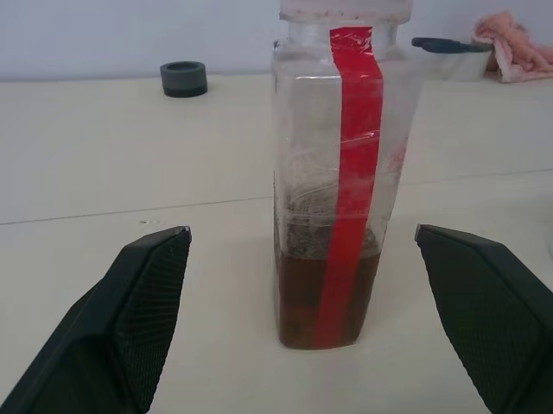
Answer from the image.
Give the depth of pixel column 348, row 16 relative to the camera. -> 9.4 centimeters from the camera.
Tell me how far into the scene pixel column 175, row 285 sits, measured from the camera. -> Looks like 8.7 centimeters.
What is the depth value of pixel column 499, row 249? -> The camera is 7.5 centimeters from pixel column 499, row 249.
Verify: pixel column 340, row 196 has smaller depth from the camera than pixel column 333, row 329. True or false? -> True.
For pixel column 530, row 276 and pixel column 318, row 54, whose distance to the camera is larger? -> Pixel column 318, row 54 sits farther back.
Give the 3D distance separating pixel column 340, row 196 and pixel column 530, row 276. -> It comes to 6.1 centimeters.
